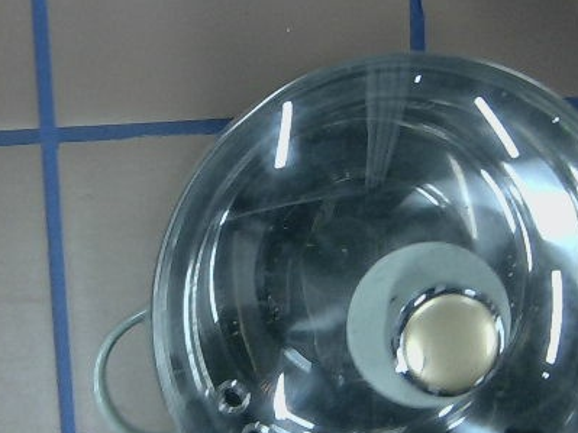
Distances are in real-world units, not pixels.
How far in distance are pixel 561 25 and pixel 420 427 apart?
0.276 metres

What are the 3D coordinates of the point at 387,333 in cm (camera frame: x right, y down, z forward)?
(3.9, 4.7, 27.0)

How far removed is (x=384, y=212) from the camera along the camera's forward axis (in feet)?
1.278

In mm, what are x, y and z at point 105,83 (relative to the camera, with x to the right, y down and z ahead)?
(-119, -87, 427)

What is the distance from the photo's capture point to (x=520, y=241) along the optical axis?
0.369 m

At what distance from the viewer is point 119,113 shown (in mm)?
430

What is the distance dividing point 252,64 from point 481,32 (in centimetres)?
15.2

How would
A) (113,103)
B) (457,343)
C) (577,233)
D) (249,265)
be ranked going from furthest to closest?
(113,103)
(249,265)
(577,233)
(457,343)

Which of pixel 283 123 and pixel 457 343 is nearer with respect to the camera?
pixel 457 343

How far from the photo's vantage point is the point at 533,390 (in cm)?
36.1

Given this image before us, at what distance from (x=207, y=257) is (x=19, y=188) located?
16.5 cm

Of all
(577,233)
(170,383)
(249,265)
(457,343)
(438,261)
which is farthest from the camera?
(249,265)

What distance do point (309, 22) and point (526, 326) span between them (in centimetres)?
22.8

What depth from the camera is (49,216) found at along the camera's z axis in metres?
0.431

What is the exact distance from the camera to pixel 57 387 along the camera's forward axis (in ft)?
1.452

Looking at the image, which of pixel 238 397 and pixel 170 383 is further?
pixel 238 397

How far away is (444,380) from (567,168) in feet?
0.435

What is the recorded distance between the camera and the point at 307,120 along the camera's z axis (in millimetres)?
331

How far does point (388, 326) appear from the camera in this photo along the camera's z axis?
271 mm

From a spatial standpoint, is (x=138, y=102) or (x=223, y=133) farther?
(x=138, y=102)

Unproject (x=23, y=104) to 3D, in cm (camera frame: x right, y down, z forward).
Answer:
(-17.2, -7.2, 42.4)

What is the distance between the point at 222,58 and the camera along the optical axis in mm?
433

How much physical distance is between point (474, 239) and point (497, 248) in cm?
1.3
